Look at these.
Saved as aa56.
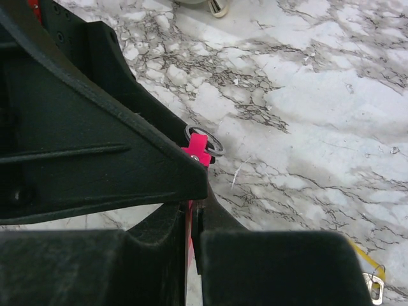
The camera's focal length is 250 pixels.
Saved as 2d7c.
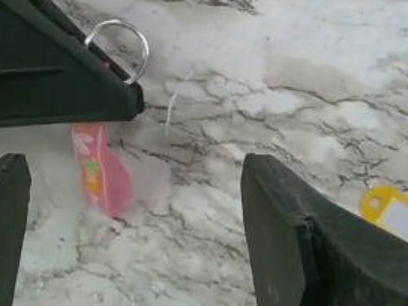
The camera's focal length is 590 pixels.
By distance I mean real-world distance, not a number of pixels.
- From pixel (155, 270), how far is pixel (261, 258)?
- 0.197 metres
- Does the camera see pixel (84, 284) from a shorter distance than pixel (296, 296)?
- no
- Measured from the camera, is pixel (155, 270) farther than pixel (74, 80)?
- yes
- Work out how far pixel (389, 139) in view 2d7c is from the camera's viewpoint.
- 0.312 metres
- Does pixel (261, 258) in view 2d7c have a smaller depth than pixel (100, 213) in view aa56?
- yes
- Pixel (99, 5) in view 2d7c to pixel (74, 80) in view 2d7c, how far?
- 0.128 metres
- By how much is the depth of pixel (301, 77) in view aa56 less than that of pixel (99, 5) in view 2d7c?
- 0.070 metres
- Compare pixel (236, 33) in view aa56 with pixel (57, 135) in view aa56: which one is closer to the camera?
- pixel (57, 135) in view aa56
